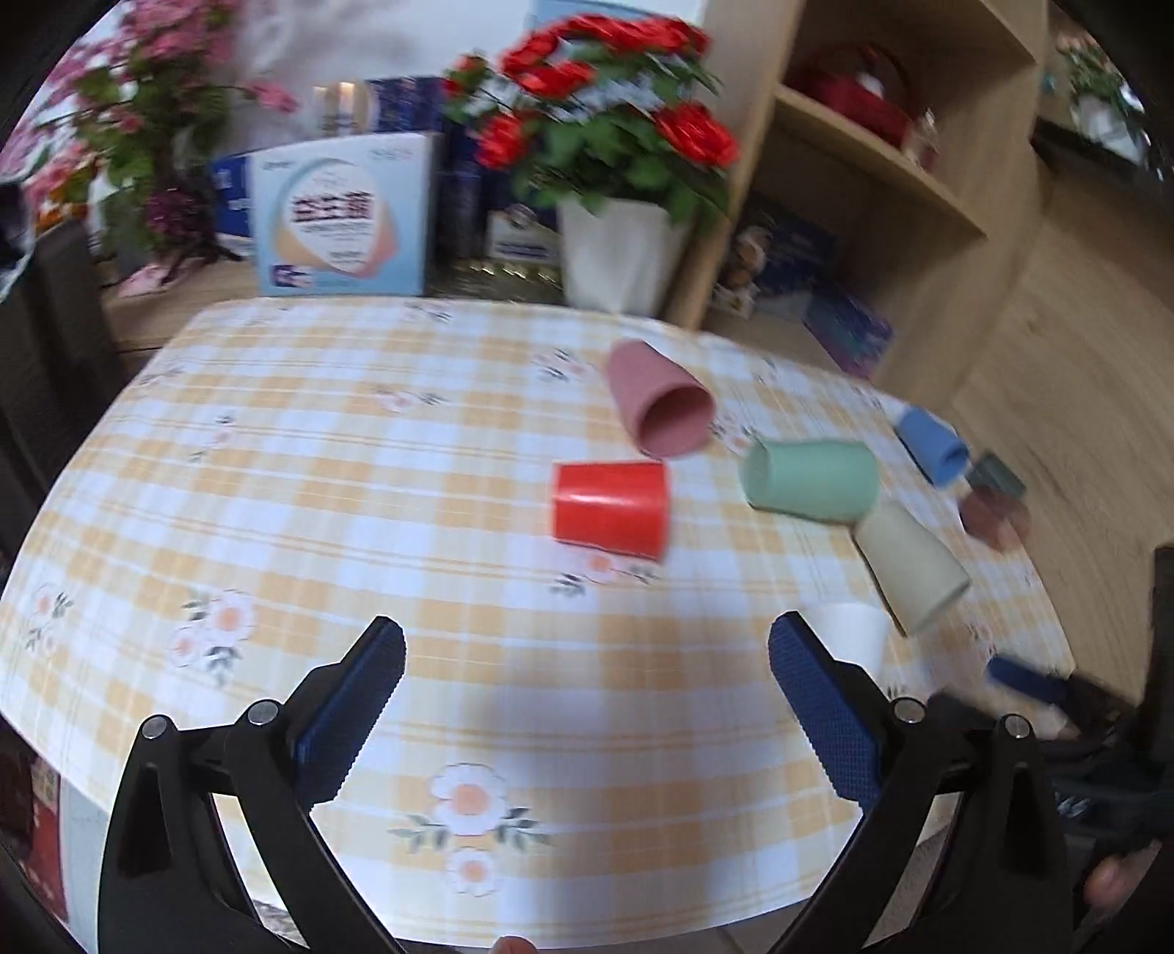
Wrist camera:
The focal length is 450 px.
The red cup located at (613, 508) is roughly 0.066m across.
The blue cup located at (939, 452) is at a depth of 0.436m.
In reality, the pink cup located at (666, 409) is 0.066m wide.
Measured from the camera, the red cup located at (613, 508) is 0.260m away.
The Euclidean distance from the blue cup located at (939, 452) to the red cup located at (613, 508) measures 0.467m.
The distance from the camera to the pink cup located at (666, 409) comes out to 0.398m.
